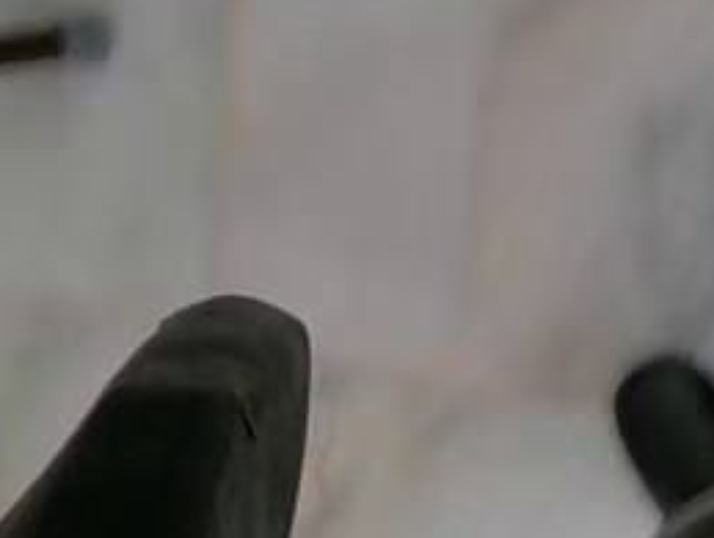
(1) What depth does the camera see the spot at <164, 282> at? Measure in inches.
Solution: approx. 25.9 in
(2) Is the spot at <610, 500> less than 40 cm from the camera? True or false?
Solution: false
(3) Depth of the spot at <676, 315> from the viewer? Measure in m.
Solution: approx. 0.619 m
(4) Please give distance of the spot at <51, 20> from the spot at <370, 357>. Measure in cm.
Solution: approx. 26.1 cm
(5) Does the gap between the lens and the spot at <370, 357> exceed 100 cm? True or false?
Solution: false
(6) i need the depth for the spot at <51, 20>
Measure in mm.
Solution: approx. 652 mm
